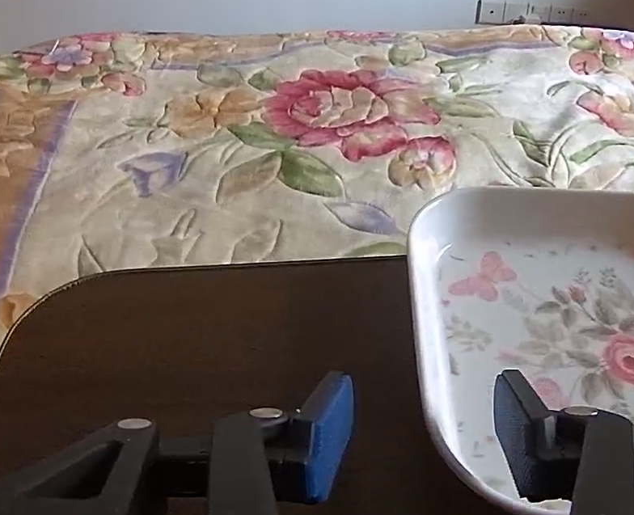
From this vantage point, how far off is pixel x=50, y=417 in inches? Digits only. 7.2
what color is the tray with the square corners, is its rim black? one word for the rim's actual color White
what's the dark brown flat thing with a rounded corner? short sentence It looks like a wooden tabletop.
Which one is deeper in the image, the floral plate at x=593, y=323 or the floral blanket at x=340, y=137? floral blanket
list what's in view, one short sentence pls A tray, a dark brown tabletop, a flowery bedspread, wall sockets and the gripper's two fingers.
